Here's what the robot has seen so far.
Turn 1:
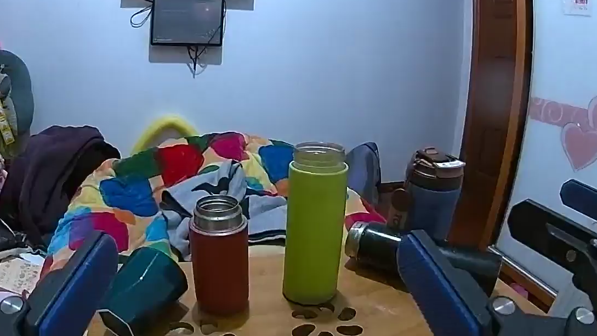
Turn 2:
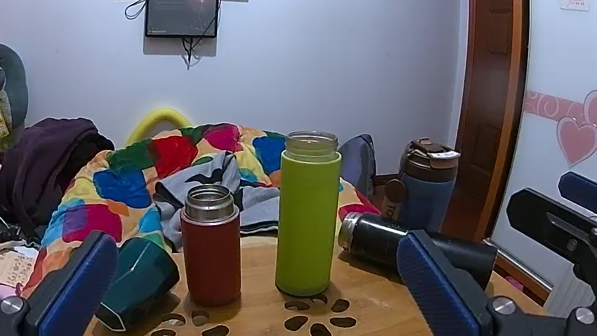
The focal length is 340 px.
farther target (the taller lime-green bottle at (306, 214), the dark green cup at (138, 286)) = taller lime-green bottle
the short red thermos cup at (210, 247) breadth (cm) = 5.9
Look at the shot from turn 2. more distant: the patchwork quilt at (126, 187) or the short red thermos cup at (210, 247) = patchwork quilt
